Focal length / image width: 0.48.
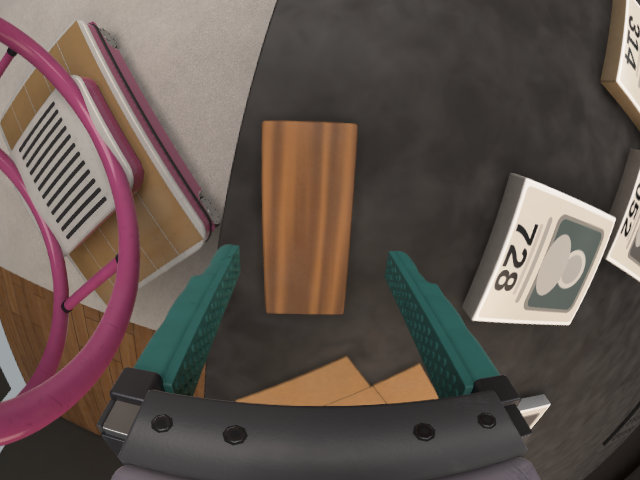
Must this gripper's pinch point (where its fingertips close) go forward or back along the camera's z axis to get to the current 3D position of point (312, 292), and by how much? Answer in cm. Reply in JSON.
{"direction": "forward", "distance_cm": 5.5}

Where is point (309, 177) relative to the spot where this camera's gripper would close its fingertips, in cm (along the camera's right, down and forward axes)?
(-0.3, -5.2, 2.5)

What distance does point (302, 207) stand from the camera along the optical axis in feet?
0.655

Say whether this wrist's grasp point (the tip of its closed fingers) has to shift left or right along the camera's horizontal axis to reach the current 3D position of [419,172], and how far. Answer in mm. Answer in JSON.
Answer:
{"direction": "right", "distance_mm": 71}

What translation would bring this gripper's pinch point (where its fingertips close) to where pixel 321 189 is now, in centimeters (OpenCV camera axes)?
(0.4, -4.5, 2.8)

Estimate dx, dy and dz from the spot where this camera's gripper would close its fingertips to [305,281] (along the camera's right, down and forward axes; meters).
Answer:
(-0.007, 0.018, 0.052)

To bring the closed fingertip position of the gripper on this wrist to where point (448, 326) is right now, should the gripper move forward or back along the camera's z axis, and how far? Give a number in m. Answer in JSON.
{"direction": "back", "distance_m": 0.067}

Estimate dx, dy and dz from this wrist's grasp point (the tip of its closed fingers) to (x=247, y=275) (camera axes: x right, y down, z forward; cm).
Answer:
(-5.0, 1.4, 5.5)

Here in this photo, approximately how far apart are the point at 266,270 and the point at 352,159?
9.7cm

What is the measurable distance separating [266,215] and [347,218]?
54mm

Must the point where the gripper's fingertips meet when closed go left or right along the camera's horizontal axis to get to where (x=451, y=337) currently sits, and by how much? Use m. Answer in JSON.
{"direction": "right", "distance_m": 0.048}

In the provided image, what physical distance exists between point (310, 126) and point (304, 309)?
131mm

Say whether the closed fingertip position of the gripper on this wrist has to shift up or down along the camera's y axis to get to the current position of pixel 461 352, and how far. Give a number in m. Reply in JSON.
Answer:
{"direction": "down", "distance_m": 0.024}

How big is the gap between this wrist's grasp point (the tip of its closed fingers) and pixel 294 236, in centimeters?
4.4

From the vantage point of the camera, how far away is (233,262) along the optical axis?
0.149 meters

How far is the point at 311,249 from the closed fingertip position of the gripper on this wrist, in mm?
43

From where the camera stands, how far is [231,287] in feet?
0.471

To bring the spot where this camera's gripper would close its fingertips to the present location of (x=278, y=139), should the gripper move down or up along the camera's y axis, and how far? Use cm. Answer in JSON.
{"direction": "up", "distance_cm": 7.4}

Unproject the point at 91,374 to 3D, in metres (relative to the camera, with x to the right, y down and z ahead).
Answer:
(-0.315, 0.186, 0.314)

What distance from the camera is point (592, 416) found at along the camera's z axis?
381 mm
